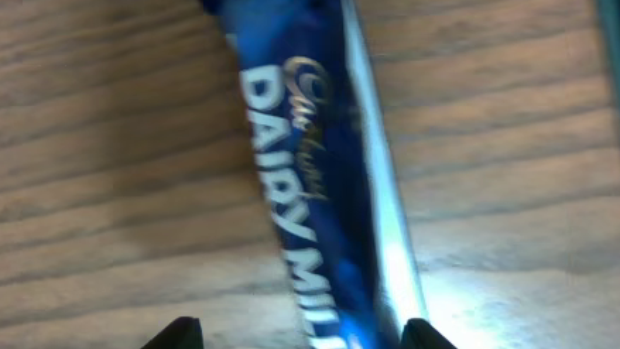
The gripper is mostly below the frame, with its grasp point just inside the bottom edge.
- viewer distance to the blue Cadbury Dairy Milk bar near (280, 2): 10.1 cm
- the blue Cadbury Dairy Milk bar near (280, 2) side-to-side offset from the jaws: 0.3 cm left
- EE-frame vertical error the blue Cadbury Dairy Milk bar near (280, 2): 6.3 cm up
